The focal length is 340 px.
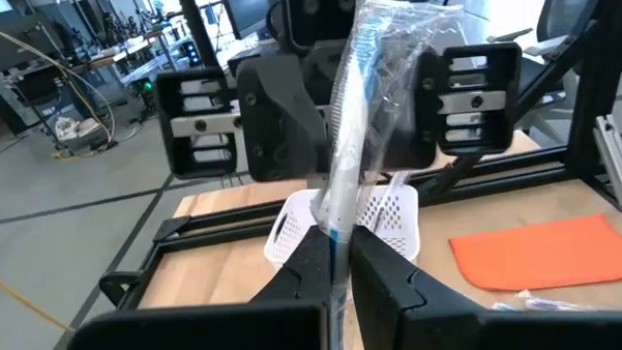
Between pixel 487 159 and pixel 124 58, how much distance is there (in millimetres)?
4685

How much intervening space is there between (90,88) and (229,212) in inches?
164.73

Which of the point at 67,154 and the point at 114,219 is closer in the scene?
the point at 114,219

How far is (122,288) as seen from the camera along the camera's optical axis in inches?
21.41

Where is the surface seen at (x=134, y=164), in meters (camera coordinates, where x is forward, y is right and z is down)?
(3.249, -1.727, -0.106)

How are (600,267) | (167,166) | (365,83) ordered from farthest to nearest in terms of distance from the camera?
(167,166), (600,267), (365,83)

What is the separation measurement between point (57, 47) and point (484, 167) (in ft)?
15.049

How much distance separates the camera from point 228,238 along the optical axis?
0.595 metres

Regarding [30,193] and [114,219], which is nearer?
[114,219]

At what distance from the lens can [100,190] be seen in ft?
9.689

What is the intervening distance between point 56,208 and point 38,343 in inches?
61.75

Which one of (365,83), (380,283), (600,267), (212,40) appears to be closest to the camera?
(380,283)

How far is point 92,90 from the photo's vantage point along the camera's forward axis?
12.900 feet

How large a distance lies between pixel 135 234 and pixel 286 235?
211.3 cm

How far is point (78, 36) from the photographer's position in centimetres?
382.2

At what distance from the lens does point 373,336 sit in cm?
7.6

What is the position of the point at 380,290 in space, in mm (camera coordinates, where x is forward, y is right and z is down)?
(69, 14, 24)

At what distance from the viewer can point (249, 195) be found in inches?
27.96

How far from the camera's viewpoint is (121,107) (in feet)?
14.048

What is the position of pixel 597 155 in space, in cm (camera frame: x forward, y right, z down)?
(49.6, 42.6, -2.8)

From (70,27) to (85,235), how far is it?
2.818m

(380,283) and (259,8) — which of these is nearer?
(380,283)

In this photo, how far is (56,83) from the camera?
12.286 ft
